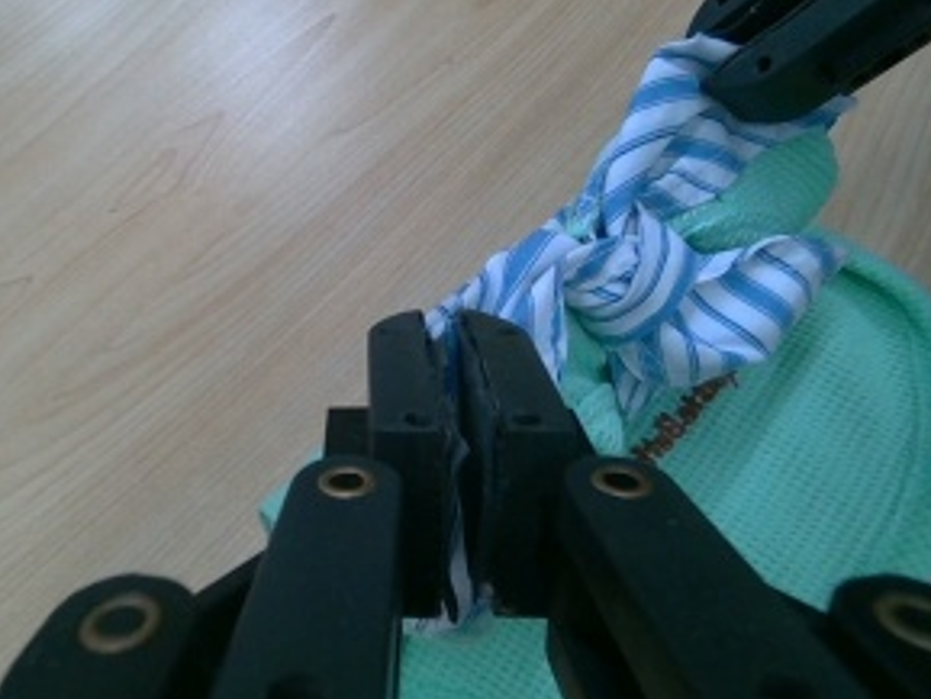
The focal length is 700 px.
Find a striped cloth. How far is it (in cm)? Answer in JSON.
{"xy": [691, 314], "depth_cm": 12.5}
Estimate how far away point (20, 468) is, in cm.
21.6
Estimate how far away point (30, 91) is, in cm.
31.2
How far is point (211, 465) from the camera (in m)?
0.207
